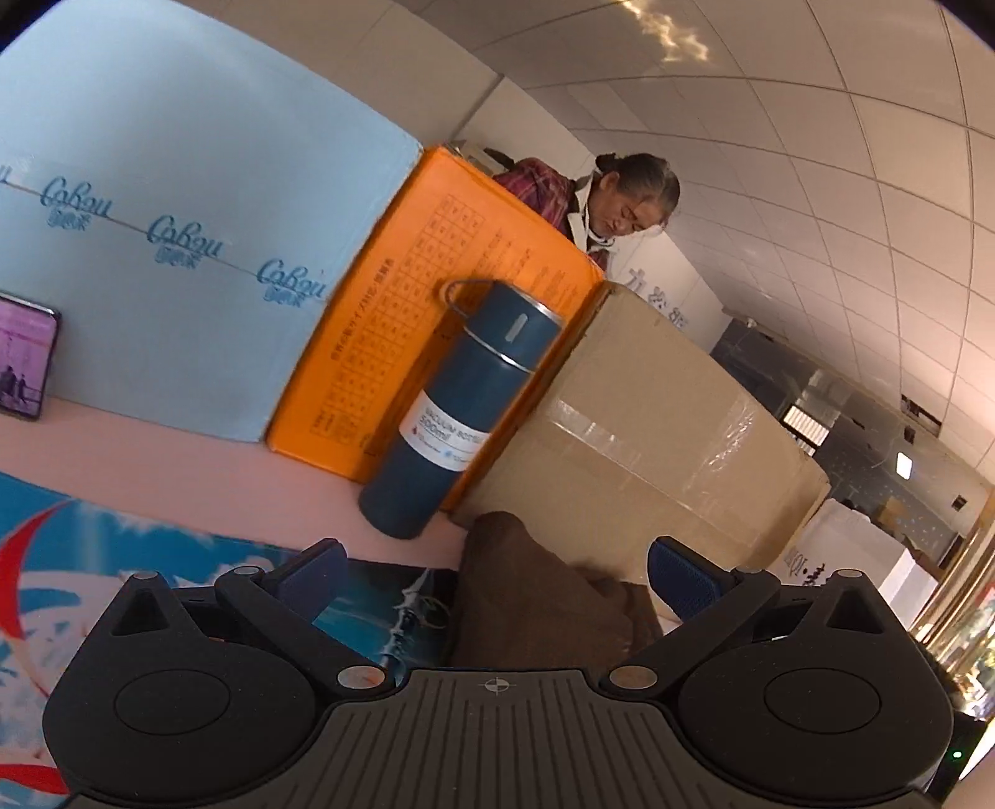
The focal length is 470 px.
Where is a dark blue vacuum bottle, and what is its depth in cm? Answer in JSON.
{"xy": [505, 338], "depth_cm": 33.2}
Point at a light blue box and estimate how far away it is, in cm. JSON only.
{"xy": [191, 192], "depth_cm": 21.9}
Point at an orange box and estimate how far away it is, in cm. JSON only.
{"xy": [381, 338], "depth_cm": 36.8}
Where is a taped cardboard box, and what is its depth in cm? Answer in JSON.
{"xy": [644, 442], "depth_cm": 45.2}
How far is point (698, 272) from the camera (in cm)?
509.2
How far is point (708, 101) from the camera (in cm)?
206.0
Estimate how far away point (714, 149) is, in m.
2.525
